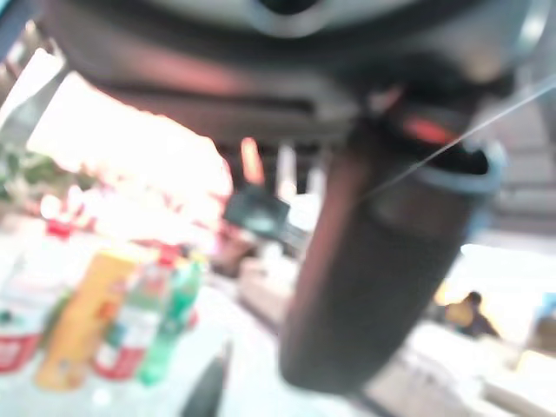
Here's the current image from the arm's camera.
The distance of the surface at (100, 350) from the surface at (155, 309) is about 0.073 m.
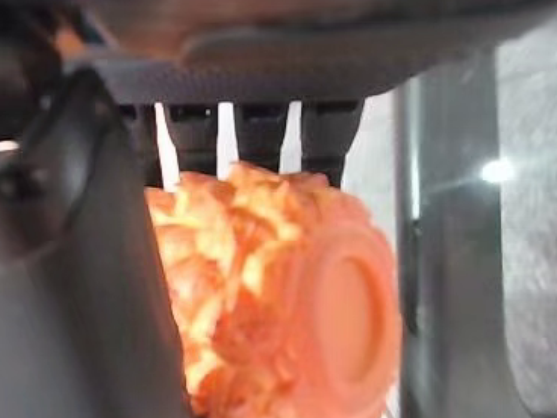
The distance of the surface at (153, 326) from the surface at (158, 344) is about 0.003 m.
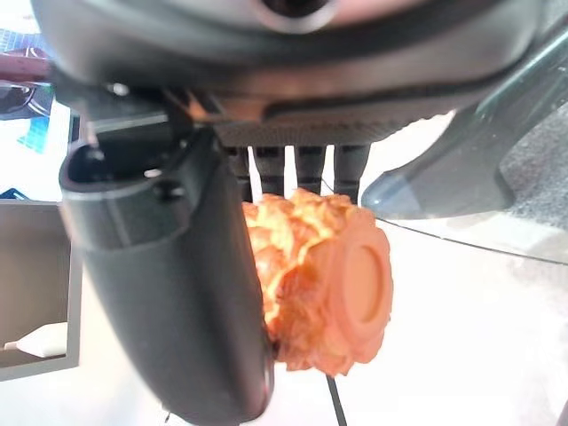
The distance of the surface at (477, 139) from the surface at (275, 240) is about 0.249 m.
